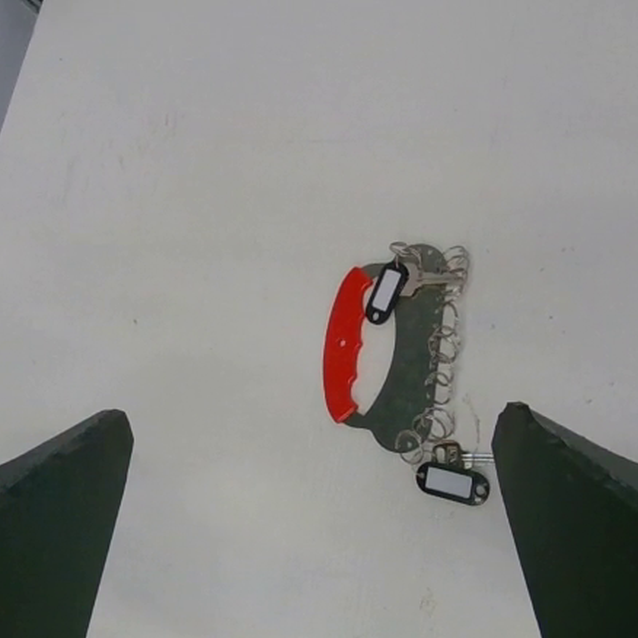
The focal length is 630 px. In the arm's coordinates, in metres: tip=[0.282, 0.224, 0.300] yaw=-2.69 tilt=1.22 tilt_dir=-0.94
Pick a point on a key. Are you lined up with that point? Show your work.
Key: at (420, 278)
Where the gripper would land, going straight down: (519, 488)
Offset right in the picture ≈ -0.054 m
Offset up in the picture ≈ 0.147 m
Picture right, in the arm's axes = (cos(yaw), sin(yaw)) = (cos(-2.69), sin(-2.69)) = (-0.900, -0.436)
Picture up, in the arm's axes = (-sin(yaw), cos(yaw)) = (0.436, -0.900)
Move = offset right · picture right + offset up · picture up = -0.054 · (-0.900, -0.436) + 0.147 · (0.436, -0.900) = (0.113, -0.109) m
Target = tip + move = (0.282, 0.224) + (0.113, -0.109) = (0.395, 0.115) m
Length of the move = √(0.113² + (-0.109)²) = 0.157 m
Lined up (within 0.02 m)? 0.157 ≥ 0.02, so no
